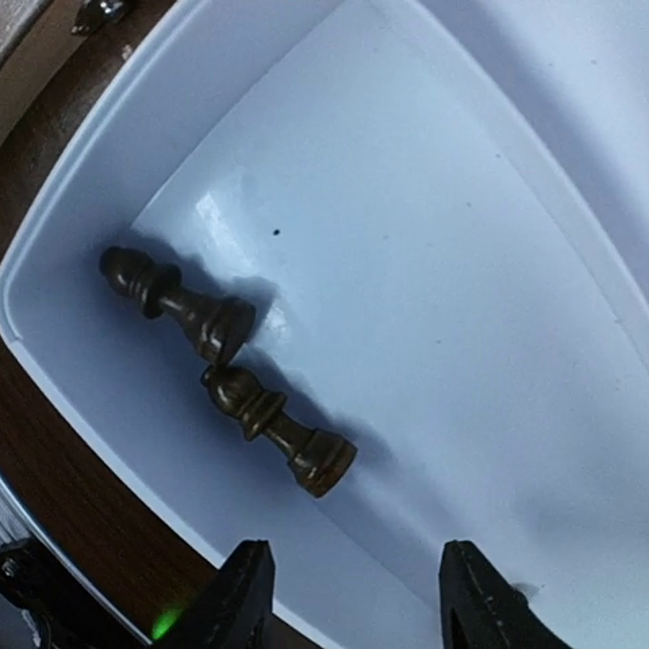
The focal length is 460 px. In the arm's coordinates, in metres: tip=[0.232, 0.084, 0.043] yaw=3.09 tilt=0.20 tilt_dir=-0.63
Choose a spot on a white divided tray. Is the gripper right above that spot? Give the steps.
White divided tray: pixel (491, 219)
Spot straight below the gripper: (375, 483)
Offset right in the picture: about 0.025 m
Offset up in the picture: about 0.072 m
Picture right, in the arm's axes = (cos(yaw), sin(yaw)) = (cos(3.09), sin(3.09)) = (-0.999, 0.052)
Picture up, in the arm's axes = (-sin(yaw), cos(yaw)) = (-0.052, -0.999)
Move = offset right * picture right + offset up * picture up = 0.025 * (-0.999, 0.052) + 0.072 * (-0.052, -0.999) = (-0.029, -0.071) m
Target = tip + move = (0.232, 0.084) + (-0.029, -0.071) = (0.203, 0.013) m
Distance to move = sqrt((-0.029)^2 + (-0.071)^2) = 0.077 m
Lined up (within 0.02 m)? 0.077 >= 0.02, so no
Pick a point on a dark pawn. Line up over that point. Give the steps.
Dark pawn: pixel (217, 325)
Spot straight below the gripper: (375, 483)
Offset right in the picture: about -0.036 m
Offset up in the picture: about 0.049 m
Picture right, in the arm's axes = (cos(yaw), sin(yaw)) = (cos(3.09), sin(3.09)) = (-0.999, 0.052)
Picture up, in the arm's axes = (-sin(yaw), cos(yaw)) = (-0.052, -0.999)
Move = offset right * picture right + offset up * picture up = -0.036 * (-0.999, 0.052) + 0.049 * (-0.052, -0.999) = (0.033, -0.051) m
Target = tip + move = (0.232, 0.084) + (0.033, -0.051) = (0.265, 0.033) m
Distance to move = sqrt(0.033^2 + (-0.051)^2) = 0.061 m
Already lined up (within 0.02 m)? 0.061 >= 0.02, so no
